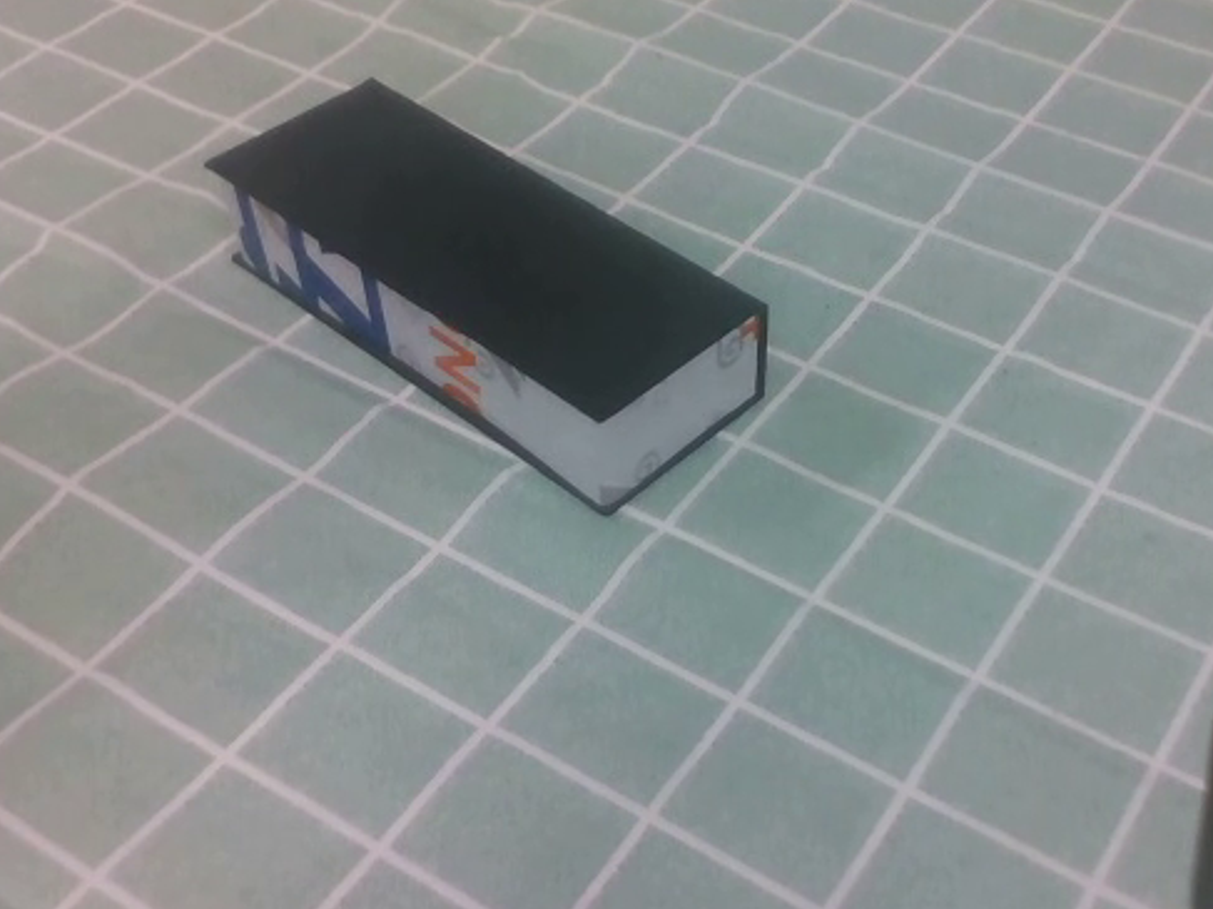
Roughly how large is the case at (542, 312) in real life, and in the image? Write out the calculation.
True size ≈ 17.3 cm
Edges: (274, 128), (717, 432)
Apparent size = √((717 − 274)² + (432 − 128)²) = 537 px
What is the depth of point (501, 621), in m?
0.400
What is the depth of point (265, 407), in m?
0.450
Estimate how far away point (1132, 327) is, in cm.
48.7
